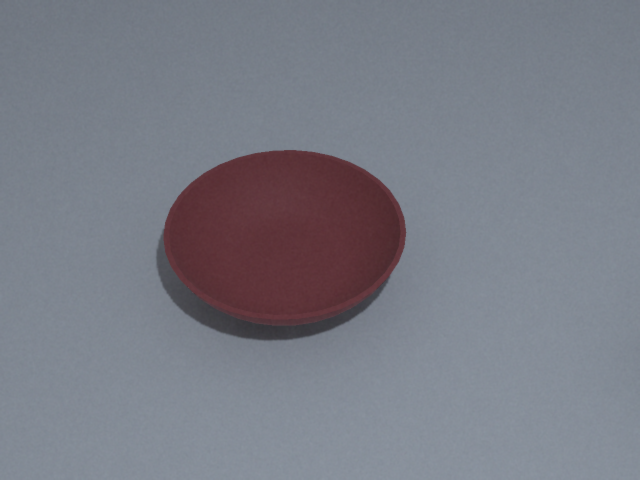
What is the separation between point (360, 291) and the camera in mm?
518

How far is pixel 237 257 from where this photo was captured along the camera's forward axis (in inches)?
21.68

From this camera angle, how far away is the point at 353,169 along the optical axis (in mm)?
561

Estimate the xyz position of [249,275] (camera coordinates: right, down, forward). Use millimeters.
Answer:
(-38, 19, 541)

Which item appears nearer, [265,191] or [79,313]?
[79,313]

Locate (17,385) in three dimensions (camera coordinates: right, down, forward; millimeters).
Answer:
(-150, 72, 494)

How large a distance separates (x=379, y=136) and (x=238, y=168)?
0.359 feet

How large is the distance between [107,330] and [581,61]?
378mm

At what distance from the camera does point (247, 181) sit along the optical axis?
22.44 inches

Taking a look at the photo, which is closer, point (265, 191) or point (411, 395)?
point (411, 395)

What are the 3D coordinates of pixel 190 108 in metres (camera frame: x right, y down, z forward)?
(-0.085, -0.086, 0.653)

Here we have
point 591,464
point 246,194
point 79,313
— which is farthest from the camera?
point 246,194

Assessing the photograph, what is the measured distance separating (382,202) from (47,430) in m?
0.21

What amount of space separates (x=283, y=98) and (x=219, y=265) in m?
0.16

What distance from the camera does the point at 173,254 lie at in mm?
515

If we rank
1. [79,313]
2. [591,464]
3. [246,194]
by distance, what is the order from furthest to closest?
[246,194], [79,313], [591,464]

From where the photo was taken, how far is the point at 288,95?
66.3cm

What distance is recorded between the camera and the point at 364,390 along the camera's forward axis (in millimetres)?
491

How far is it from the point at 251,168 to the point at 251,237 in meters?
0.04

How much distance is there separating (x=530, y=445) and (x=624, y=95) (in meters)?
0.29

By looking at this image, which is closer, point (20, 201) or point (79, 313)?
point (79, 313)

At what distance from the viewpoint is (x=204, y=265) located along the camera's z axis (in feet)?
1.76

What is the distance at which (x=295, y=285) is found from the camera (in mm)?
536
